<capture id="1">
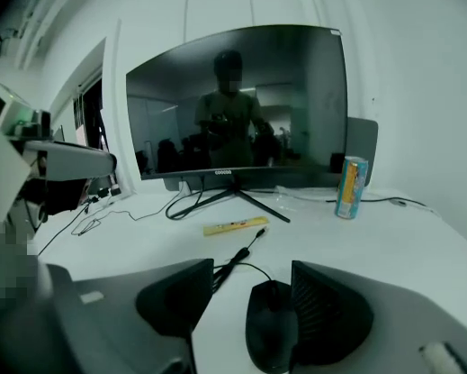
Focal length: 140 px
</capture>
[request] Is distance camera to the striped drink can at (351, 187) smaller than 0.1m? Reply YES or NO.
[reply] NO
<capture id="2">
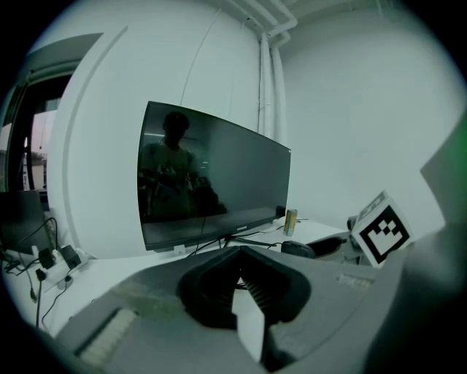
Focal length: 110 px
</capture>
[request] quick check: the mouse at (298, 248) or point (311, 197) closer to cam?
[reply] The mouse at (298, 248)
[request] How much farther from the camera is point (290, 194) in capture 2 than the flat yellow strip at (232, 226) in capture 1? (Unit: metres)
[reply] 0.630m
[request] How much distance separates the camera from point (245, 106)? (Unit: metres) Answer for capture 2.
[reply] 0.619m
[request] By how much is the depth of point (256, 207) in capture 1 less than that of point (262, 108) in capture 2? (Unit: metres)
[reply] 0.273m
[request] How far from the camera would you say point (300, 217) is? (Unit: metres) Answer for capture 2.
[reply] 0.838m
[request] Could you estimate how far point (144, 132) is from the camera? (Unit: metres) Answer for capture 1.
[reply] 0.372m
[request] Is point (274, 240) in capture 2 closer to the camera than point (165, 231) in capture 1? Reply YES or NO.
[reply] NO
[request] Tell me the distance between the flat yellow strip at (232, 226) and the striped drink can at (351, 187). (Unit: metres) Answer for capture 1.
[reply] 0.278m
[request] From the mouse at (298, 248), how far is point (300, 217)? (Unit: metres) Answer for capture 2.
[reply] 0.799m
